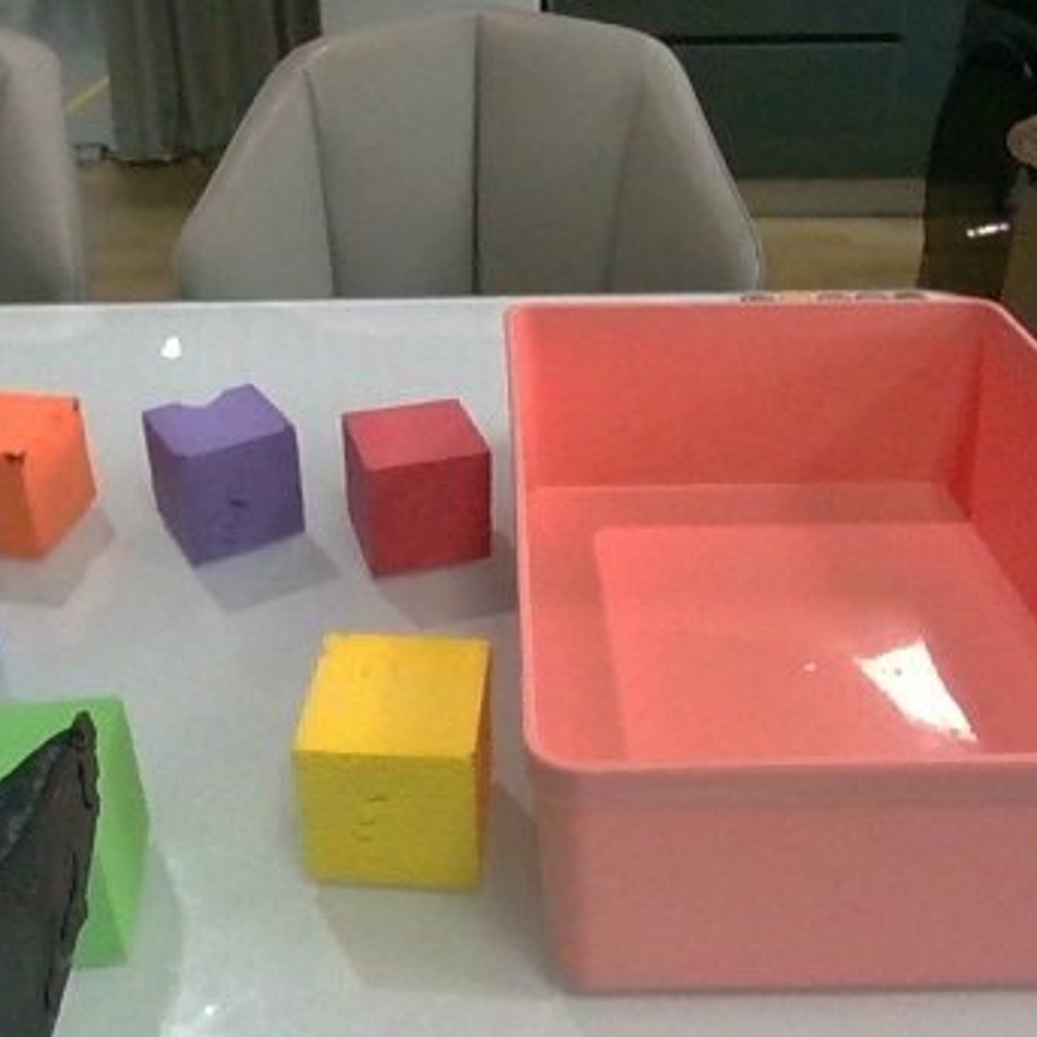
**Looking from the camera, where would a wedge on the purple cube @ 228,451 stop it from drifting sideways into the yellow cube @ 391,748, left or right?**
right

**Camera's view: is leftward or rightward the way to push the purple cube @ 228,451 so it ends up touching the yellow cube @ 391,748?**
rightward

